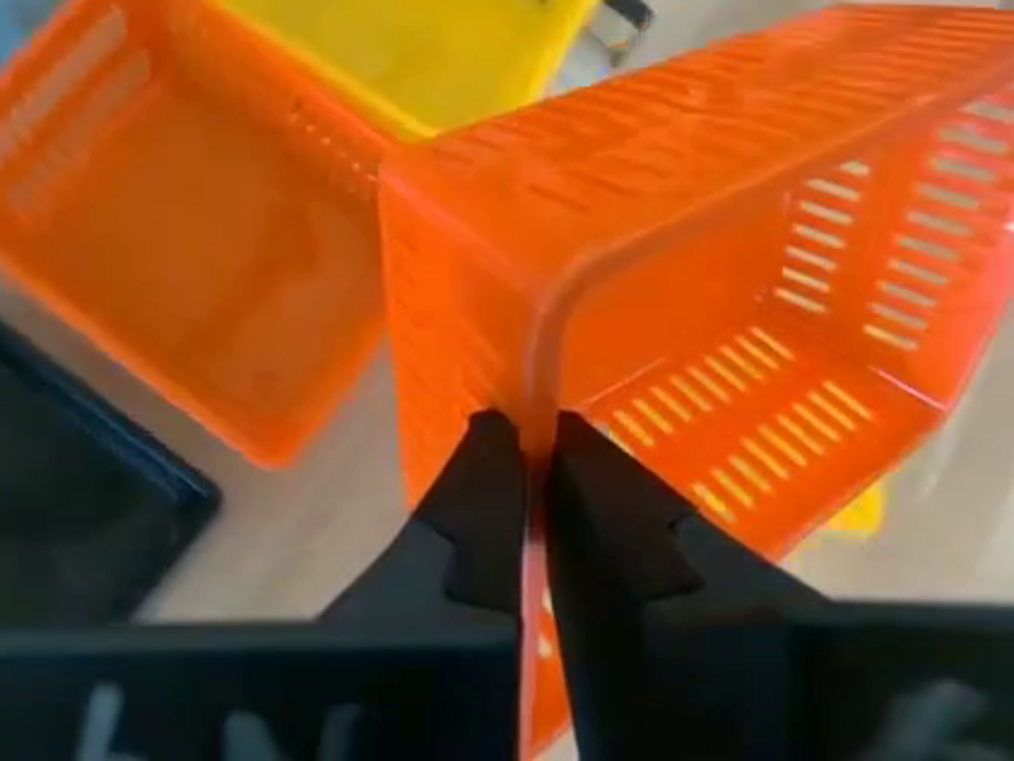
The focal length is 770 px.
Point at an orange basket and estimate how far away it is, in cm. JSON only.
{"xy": [150, 172], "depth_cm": 30.3}
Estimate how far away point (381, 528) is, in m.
0.44
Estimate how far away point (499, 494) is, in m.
0.07
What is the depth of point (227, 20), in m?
0.26
